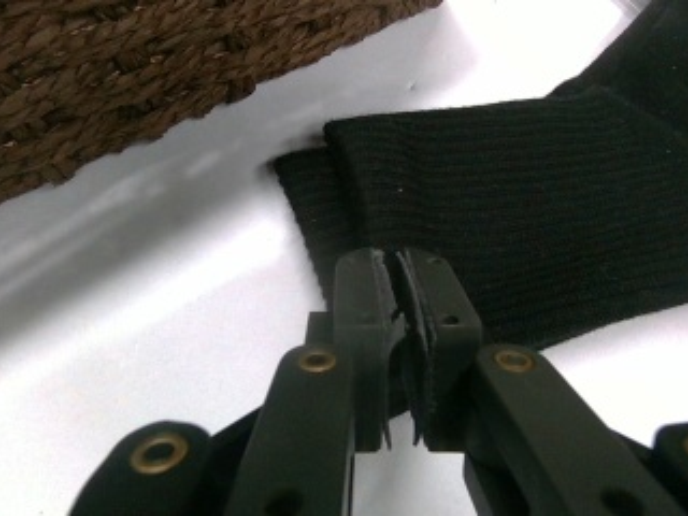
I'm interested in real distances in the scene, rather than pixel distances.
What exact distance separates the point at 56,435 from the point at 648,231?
0.15 metres

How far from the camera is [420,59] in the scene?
0.15m

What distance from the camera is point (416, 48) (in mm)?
154

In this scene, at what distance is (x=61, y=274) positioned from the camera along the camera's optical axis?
113 mm

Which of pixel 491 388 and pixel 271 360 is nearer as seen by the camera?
pixel 491 388

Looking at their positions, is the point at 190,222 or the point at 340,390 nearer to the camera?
the point at 340,390

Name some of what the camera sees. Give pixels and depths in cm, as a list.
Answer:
- sock (557, 216): 11.7 cm

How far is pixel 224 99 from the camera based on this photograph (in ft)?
0.43

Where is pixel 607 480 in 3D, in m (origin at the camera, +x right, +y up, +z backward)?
(0.028, -0.024, -0.049)

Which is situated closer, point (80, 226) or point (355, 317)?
point (355, 317)

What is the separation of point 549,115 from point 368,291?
0.09 m

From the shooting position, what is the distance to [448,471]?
11.3 centimetres

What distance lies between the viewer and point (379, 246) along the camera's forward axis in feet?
0.33

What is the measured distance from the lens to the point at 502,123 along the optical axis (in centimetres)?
12.9

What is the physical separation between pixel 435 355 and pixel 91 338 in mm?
83

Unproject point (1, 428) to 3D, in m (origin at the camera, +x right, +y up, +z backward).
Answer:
(-0.075, -0.037, -0.101)

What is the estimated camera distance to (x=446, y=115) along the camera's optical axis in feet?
0.41

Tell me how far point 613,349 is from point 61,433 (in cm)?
14.2
